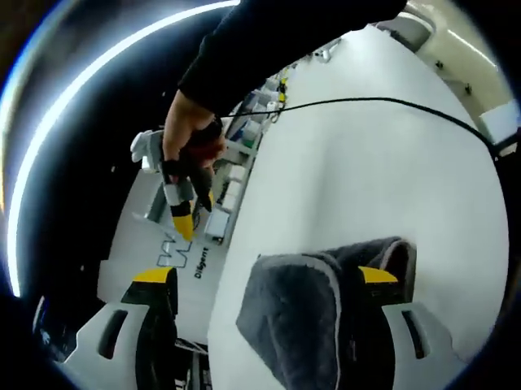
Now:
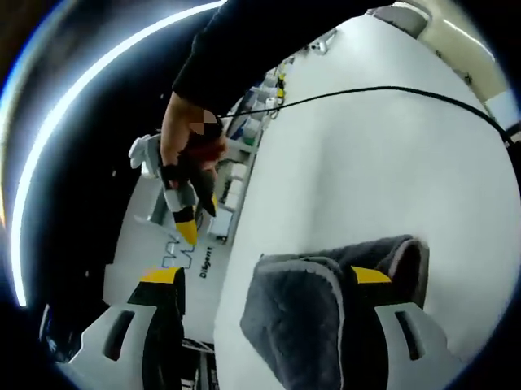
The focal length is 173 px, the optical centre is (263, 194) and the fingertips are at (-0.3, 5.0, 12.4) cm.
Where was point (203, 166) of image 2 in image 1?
[202, 165]
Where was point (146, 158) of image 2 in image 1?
[148, 153]
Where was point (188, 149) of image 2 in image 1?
[189, 147]
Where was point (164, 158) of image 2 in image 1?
[166, 153]
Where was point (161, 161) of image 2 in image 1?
[163, 156]
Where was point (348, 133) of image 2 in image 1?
[346, 140]
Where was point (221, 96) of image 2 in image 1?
[226, 97]
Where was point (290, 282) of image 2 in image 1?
[291, 277]
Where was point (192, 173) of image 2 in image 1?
[192, 170]
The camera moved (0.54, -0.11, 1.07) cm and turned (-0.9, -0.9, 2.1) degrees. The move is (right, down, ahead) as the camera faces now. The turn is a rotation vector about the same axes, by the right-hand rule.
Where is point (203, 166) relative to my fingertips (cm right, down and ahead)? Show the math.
In image 1: (202, 165)
Lens distortion: small
With the camera's turn undone = (202, 165) rotated by (0.9, 0.9, -2.1) degrees = (204, 165)
Disparity in x = 204 - 203 = 1 px, too small to triangulate
Estimated depth ≈ 26.8 cm
Right of the camera ≈ -9.8 cm
Down from the camera ≈ -4.5 cm
Offset = (right, down, depth) - fingertips = (-9.8, -4.5, 26.8) - (-0.3, 5.0, 12.4) = (-9.5, -9.5, 14.4) cm
If I closed now, would that point be between the fingertips? no
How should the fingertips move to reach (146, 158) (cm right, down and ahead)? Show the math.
In image 1: (148, 153)
Lens distortion: too large to triangulate
Estimated depth ≈ 22.4 cm
Right of the camera ≈ -18.4 cm
Down from the camera ≈ -5.6 cm
Offset = (right, down, depth) - fingertips = (-18.4, -5.6, 22.4) - (-0.3, 5.0, 12.4) = (-18.1, -10.6, 10.0) cm
If I closed now, would that point be between the fingertips? no
